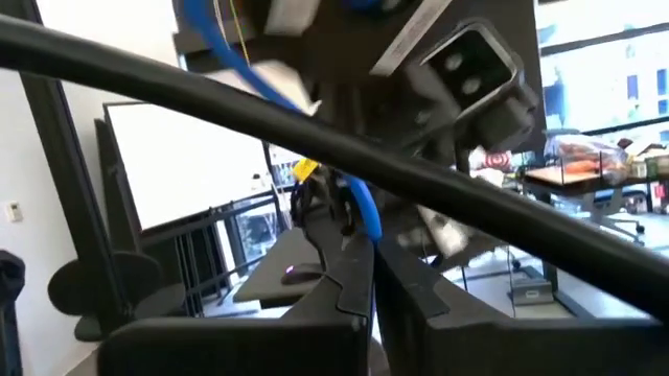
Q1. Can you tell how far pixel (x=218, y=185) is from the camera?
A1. 283.9 cm

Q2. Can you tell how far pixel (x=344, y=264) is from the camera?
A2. 8.0 cm

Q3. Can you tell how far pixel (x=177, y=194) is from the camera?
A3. 256.4 cm

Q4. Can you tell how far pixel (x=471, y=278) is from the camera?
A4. 262.4 cm

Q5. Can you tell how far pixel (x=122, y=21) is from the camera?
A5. 278.2 cm

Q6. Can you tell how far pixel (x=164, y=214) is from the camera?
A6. 248.0 cm

